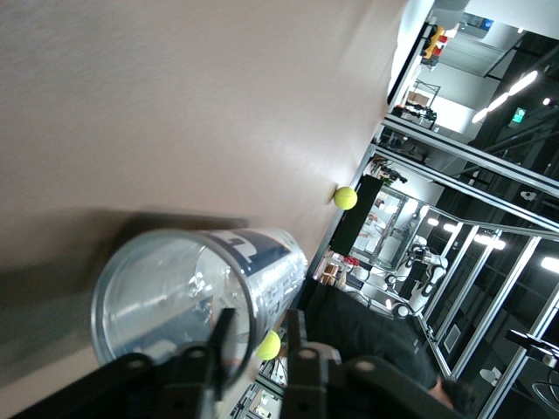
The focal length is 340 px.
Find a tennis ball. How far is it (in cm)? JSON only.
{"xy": [344, 196], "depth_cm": 95.0}
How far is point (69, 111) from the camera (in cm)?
9.7
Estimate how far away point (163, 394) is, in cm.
9.2
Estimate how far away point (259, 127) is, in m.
0.24
